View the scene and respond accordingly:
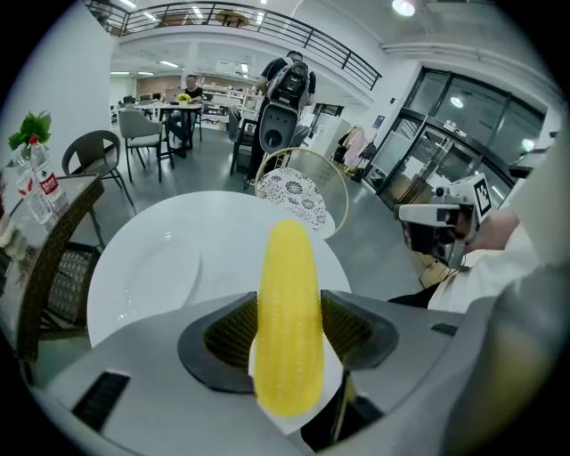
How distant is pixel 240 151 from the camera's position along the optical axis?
163.6 cm

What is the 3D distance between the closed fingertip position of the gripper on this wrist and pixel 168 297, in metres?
0.187

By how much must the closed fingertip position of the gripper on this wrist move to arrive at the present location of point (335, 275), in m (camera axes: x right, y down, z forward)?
(0.098, 0.055, 0.168)

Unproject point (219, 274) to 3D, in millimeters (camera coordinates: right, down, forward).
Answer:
(-111, 79, 201)

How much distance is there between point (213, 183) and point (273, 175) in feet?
3.653

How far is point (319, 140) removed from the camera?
4.462 meters

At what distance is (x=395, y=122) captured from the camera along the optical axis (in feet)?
9.250

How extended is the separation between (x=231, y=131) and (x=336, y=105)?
16.329ft

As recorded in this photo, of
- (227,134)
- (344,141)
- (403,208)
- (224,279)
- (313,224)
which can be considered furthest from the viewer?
(344,141)

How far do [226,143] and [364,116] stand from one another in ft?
14.272

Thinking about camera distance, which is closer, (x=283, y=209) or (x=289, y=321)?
(x=289, y=321)

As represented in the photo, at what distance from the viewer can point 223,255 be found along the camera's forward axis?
0.229 metres

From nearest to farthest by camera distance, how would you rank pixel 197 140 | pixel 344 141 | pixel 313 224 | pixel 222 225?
pixel 222 225 < pixel 313 224 < pixel 197 140 < pixel 344 141

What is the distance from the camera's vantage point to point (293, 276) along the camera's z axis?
0.096 meters

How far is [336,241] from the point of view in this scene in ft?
5.209

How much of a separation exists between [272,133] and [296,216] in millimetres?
1069

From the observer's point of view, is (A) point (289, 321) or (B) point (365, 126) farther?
(B) point (365, 126)

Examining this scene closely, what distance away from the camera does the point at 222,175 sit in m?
1.599

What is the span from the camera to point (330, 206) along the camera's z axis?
2.109 m

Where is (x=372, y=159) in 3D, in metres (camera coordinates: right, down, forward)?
(2.798, -2.182, 3.718)

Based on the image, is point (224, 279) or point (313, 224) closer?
point (224, 279)

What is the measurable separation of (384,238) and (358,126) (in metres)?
3.756

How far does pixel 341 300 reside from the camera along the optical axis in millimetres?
71

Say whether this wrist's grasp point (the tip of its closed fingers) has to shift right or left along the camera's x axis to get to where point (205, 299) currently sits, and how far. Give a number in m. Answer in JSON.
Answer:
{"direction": "left", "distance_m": 0.128}

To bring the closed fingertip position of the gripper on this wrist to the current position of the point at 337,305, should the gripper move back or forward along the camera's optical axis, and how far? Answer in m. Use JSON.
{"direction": "back", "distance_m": 0.040}

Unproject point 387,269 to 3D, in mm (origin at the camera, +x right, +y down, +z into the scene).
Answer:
(1391, 597, 1565)

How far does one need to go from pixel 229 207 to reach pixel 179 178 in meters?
1.577
